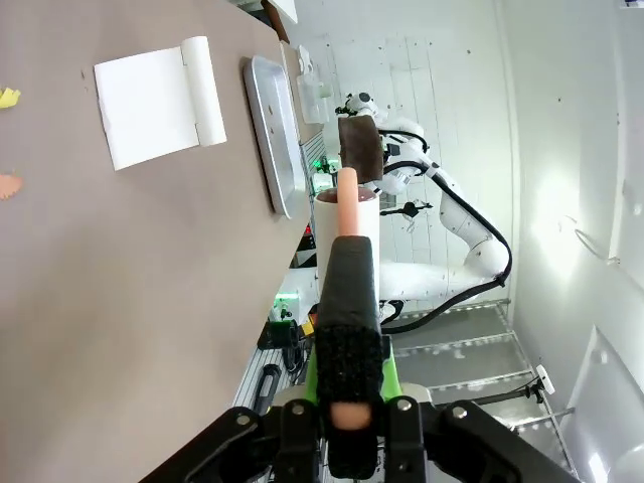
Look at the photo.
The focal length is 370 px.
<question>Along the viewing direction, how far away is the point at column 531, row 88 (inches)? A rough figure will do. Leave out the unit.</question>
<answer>108</answer>
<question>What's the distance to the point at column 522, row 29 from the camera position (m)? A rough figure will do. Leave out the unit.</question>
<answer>2.57</answer>
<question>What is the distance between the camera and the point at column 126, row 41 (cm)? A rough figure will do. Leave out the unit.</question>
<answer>30</answer>
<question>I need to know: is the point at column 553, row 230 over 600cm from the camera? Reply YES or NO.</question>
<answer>NO</answer>
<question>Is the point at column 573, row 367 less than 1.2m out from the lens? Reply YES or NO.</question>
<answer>NO</answer>
